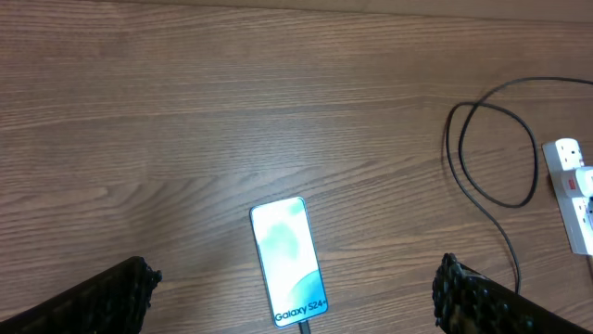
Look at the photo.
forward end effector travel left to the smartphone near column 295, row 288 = 21.5 centimetres
